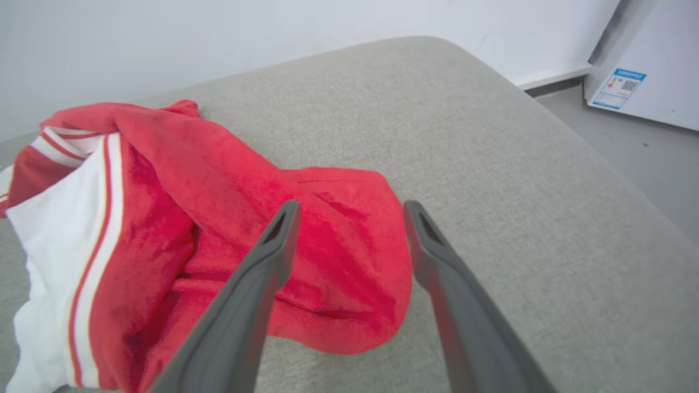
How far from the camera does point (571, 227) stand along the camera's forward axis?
182 millimetres

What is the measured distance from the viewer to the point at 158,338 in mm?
147

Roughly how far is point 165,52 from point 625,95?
42.04 inches

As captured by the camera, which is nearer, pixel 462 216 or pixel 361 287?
pixel 361 287

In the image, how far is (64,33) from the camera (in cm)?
39.4

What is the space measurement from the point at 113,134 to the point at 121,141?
12mm

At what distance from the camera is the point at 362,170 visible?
0.715 feet

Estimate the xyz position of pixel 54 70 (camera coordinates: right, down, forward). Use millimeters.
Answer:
(-499, -211, 425)

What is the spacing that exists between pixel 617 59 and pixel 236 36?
894mm

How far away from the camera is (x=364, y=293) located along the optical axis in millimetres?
156

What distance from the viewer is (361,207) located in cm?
18.6

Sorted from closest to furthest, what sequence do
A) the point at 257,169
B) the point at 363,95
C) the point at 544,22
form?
1. the point at 257,169
2. the point at 363,95
3. the point at 544,22

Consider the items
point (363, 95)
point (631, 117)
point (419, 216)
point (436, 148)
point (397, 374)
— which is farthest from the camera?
point (631, 117)

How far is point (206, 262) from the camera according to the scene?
0.553 ft

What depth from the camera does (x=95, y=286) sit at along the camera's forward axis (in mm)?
136

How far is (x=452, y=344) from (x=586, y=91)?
1.015 m

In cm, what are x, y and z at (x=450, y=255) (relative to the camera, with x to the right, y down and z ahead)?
(3.0, 1.8, 8.0)

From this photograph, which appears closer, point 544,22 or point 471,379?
point 471,379

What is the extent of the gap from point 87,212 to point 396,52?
0.357m

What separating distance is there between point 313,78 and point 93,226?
10.04 inches

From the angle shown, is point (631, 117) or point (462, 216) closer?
point (462, 216)

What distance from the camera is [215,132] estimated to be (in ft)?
0.620

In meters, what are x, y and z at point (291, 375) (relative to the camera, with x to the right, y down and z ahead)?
(-0.030, 0.097, 0.141)
